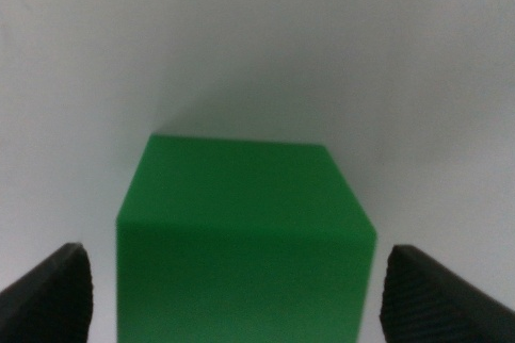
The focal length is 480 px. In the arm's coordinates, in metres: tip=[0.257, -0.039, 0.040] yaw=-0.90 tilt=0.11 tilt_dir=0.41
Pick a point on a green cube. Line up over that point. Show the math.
Green cube: at (247, 237)
Where the gripper would land: (236, 283)
Error right in the image ≈ 0.000 m
Error up in the image ≈ 0.022 m
Image right, in the arm's axes = (cos(yaw), sin(yaw)) = (cos(-0.90), sin(-0.90)) = (0.622, -0.783)
Image up, in the arm's axes = (-sin(yaw), cos(yaw)) = (0.783, 0.622)
Move = error right · image right + error up · image up = 0.000 · (0.622, -0.783) + 0.022 · (0.783, 0.622) = (0.017, 0.014) m
New position = tip + move = (0.257, -0.039) + (0.017, 0.014) = (0.274, -0.025) m
Distance to move = √(0.017² + 0.014²) = 0.022 m
Lined up already (within 0.02 m)? 0.022 ≥ 0.02, so no
